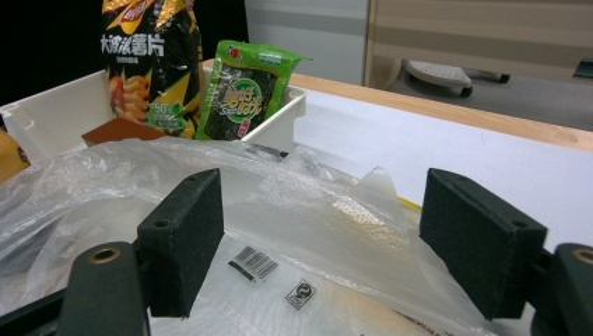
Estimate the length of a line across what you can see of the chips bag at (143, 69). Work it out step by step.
True span ≈ 12.7 cm
Edges: (106, 69), (202, 69)
Span in the image = 202 - 106 = 96 px
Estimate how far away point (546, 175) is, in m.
0.320
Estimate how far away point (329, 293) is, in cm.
22.8
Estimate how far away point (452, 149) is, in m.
0.365
